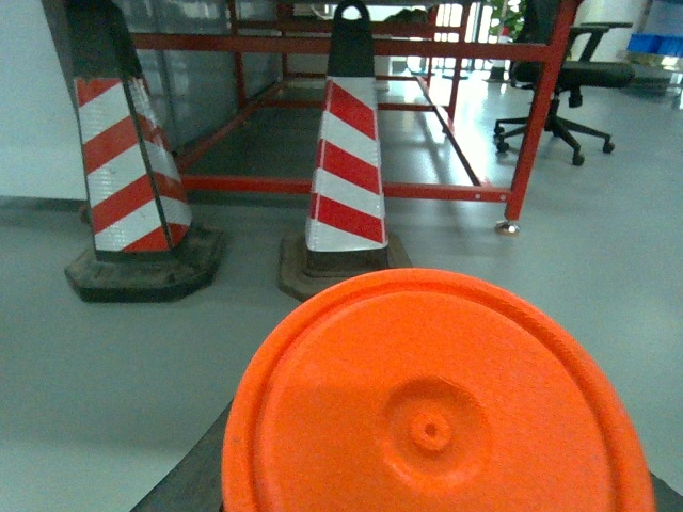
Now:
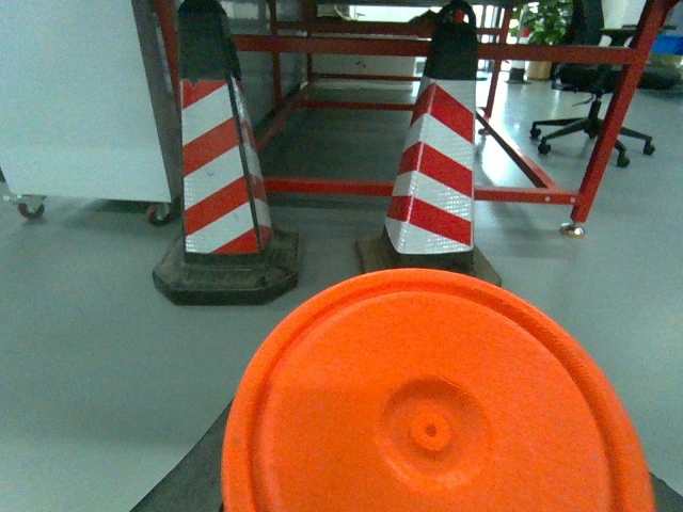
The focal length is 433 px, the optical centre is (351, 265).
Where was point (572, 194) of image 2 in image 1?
[503, 192]
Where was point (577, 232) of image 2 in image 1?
[512, 229]
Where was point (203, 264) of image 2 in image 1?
[114, 261]
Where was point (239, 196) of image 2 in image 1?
[144, 194]
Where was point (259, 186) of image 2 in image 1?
[173, 184]
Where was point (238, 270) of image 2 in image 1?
[149, 267]
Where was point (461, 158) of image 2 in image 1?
[365, 155]
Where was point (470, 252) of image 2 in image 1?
[383, 249]
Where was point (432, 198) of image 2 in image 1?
[339, 196]
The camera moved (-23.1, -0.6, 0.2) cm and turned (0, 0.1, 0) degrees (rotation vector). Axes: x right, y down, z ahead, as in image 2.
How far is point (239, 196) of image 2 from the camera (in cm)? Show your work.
In image 1: (144, 194)
Lens distortion: small
Corrected for the turn = (144, 194) rotated by (0, -0.1, 0) degrees = (143, 194)
Disparity in x = 143 - 239 = -96 px
Pixels from centre = 143 - 351 = -208 px
Depth = (focal length * move right - pixels from centre * move ahead) / disparity = (433 * (-23.1) - (-208) * 0.2) / (-96) = (-10002.3 - (-41.6)) / (-96) = -9960.7 / (-96) = 103.8 cm
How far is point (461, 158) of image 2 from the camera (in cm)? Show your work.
In image 1: (365, 155)
Lens distortion: small
Corrected for the turn = (365, 155) rotated by (0, -0.1, 0) degrees = (364, 155)
Disparity in x = 364 - 461 = -97 px
Pixels from centre = 364 - 351 = 13 px
Depth = (focal length * move right - pixels from centre * move ahead) / disparity = (433 * (-23.1) - 13 * 0.2) / (-97) = (-10002.3 - 2.6) / (-97) = -10004.9 / (-97) = 103.1 cm
